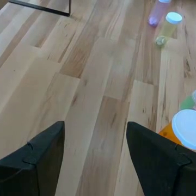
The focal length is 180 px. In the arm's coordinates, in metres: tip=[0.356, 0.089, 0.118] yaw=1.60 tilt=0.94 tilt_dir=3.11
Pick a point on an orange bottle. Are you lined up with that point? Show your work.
Orange bottle: pixel (188, 130)
Going straight down, the gripper lands at: (84, 173)
Error right in the image: about 0.108 m
Error up in the image: about 0.031 m
Image right, in the arm's axes = (cos(yaw), sin(yaw)) = (cos(1.60), sin(1.60)) = (-0.029, 1.000)
Image up, in the arm's axes = (-sin(yaw), cos(yaw)) = (-1.000, -0.029)
Move = error right * image right + error up * image up = 0.108 * (-0.029, 1.000) + 0.031 * (-1.000, -0.029) = (-0.034, 0.107) m
New position = tip + move = (0.356, 0.089) + (-0.034, 0.107) = (0.322, 0.196) m
Length of the move = sqrt((-0.034)^2 + 0.107^2) = 0.112 m
Lined up (within 0.02 m)? 0.112 >= 0.02, so no
